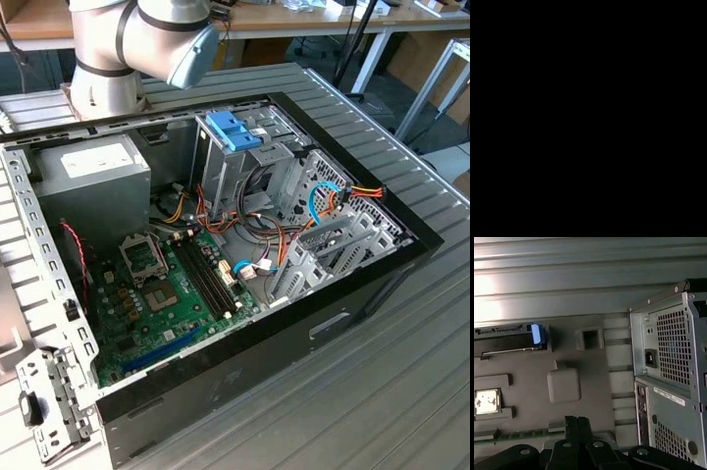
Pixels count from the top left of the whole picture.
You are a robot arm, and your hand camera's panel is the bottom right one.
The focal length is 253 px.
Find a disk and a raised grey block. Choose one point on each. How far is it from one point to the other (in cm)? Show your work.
Disk: pixel (477, 341), depth: about 21.9 cm
Raised grey block: pixel (564, 385), depth: about 22.8 cm
Offset in the image plane: about 8.5 cm
Depth offset = 22.8 - 21.9 = 0.9 cm
Straight-line distance = sqrt(offset in the image plane^2 + depth offset^2) = sqrt(8.5^2 + 0.9^2) = 8.5 cm
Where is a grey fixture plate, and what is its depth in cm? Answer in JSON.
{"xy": [566, 359], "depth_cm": 36.8}
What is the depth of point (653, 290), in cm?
38.1
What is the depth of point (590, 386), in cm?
36.7
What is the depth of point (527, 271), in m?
0.380
